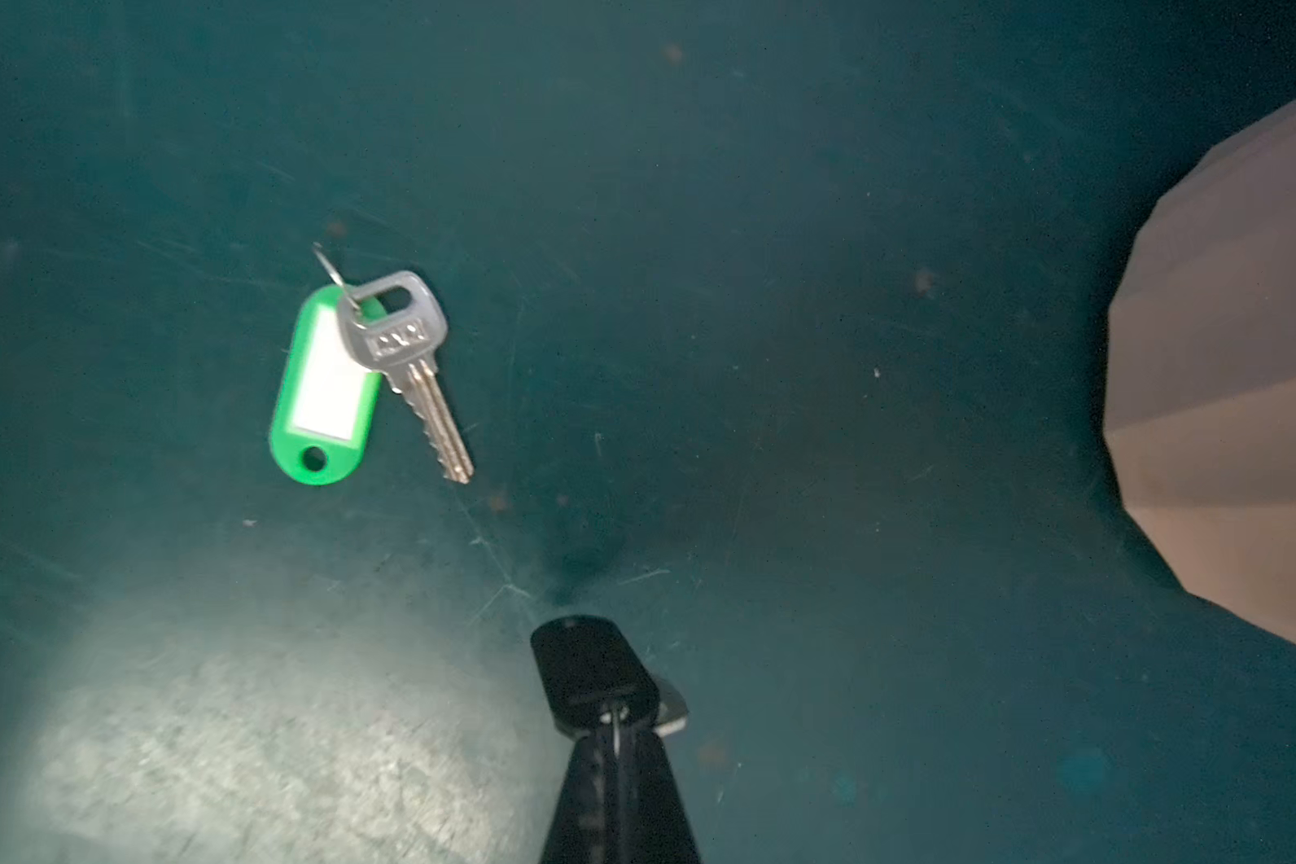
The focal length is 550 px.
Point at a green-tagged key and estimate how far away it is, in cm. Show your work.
Location: (330, 388)
Edges: (287, 360), (380, 384)
Apparent size = sqrt((380 - 287)**2 + (384 - 360)**2) = 96 px
Real size ~ 2.4 cm
Depth = focal length * real size / apparent size = 550 * 2.4 / 96 = 13.8 cm
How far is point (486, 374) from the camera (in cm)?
15.1
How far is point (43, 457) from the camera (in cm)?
13.6
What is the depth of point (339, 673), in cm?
14.8
